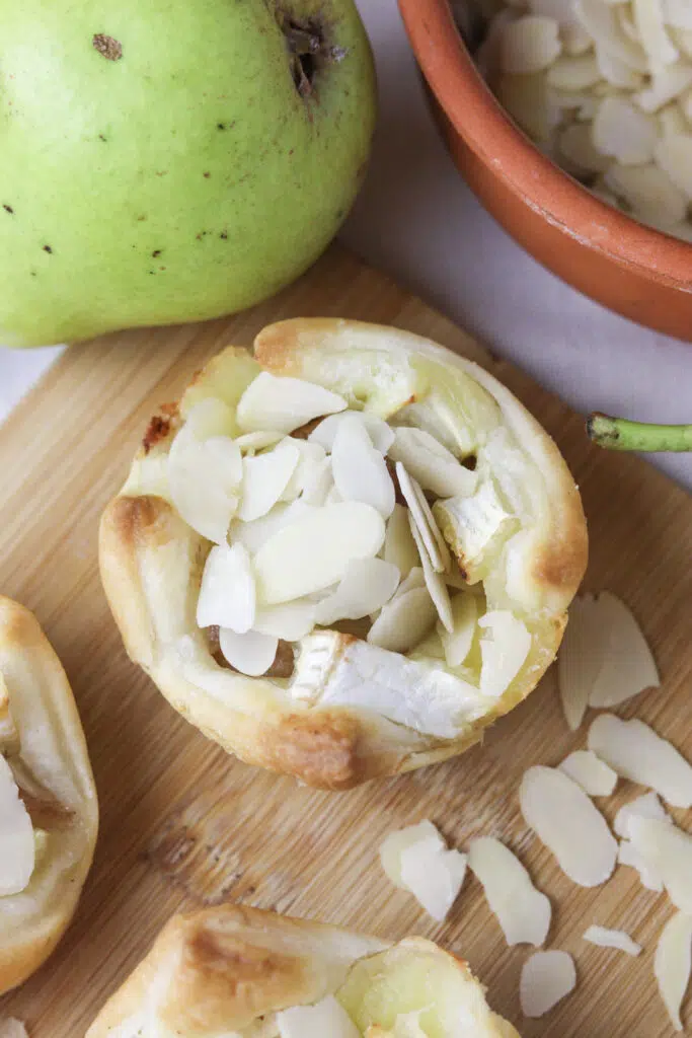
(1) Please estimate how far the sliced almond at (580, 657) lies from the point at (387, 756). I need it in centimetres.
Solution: 4.1
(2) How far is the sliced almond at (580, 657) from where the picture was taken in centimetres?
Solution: 30.1
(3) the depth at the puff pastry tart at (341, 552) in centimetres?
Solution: 27.7
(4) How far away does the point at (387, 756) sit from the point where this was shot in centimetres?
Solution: 27.5
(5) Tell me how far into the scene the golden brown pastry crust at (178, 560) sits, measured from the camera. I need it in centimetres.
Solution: 28.2
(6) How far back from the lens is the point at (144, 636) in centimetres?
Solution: 28.0
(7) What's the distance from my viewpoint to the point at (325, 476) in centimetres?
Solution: 28.2
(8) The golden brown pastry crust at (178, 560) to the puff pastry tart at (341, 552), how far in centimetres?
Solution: 2.3
